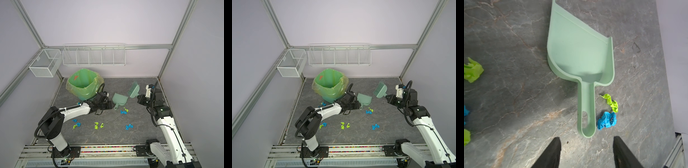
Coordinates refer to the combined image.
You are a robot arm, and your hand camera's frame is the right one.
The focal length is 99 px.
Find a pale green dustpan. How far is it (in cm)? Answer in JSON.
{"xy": [580, 50], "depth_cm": 19.9}
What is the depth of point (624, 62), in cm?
27.8
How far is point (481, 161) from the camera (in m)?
0.114
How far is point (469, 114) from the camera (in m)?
0.112
